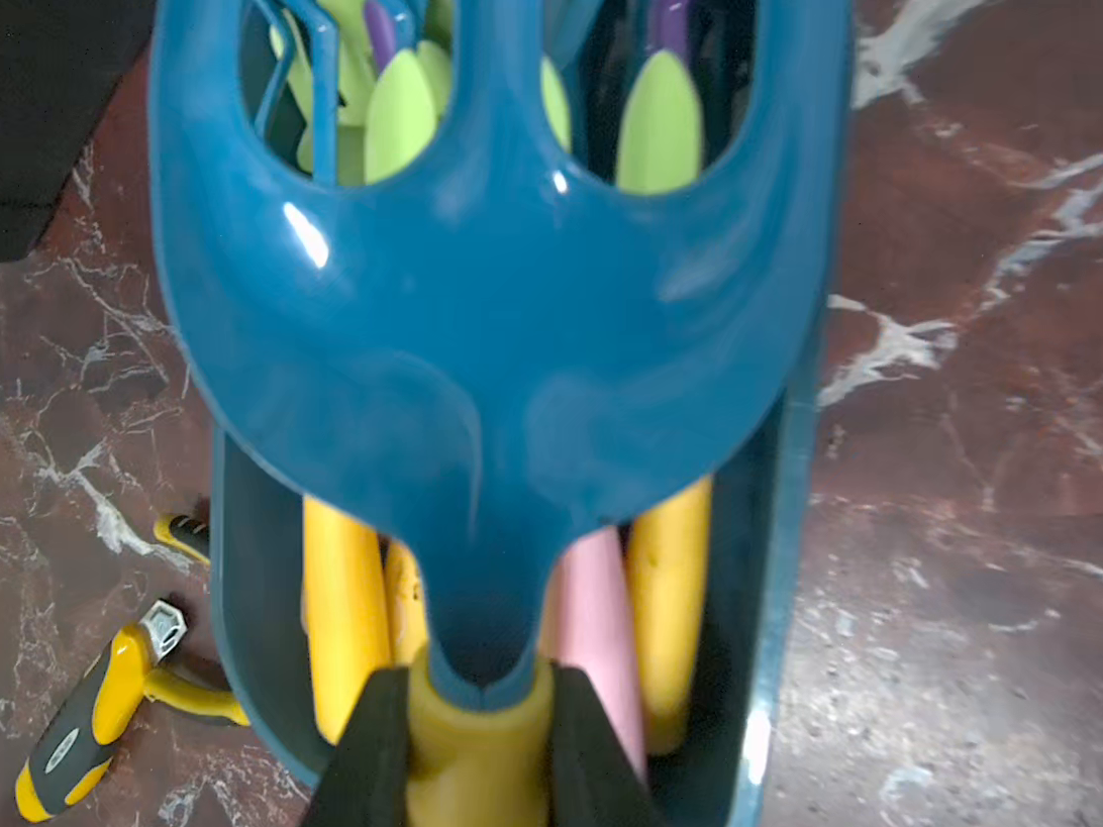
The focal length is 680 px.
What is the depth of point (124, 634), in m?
0.324
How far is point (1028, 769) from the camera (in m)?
0.184
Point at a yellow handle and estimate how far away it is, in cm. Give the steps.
Pixel: (343, 547)
Edge pixels: (306, 622), (386, 614)
Size in pixels = sqrt((386 - 306)^2 + (622 - 614)^2) = 80 px
Real size: about 2.4 cm
Distance = focal length * real size / size in pixels = 680 * 2.4 / 80 = 20.4 cm
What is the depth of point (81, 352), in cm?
34.3
